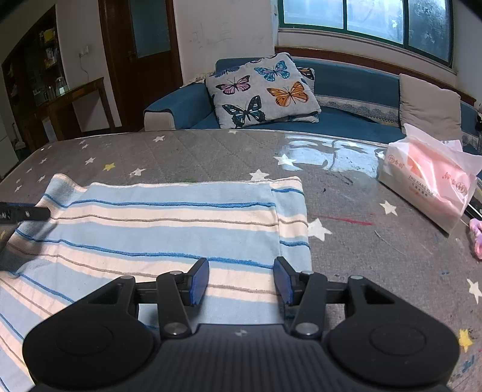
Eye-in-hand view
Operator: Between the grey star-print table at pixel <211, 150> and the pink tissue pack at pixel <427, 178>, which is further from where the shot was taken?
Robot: grey star-print table
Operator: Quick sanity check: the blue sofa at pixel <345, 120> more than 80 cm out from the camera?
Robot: Yes.
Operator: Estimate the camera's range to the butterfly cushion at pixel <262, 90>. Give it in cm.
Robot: 116.9
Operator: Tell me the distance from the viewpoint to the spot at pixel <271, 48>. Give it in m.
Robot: 1.398
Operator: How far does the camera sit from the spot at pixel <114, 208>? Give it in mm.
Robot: 237
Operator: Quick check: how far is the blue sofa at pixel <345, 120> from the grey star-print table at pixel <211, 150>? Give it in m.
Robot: 1.269
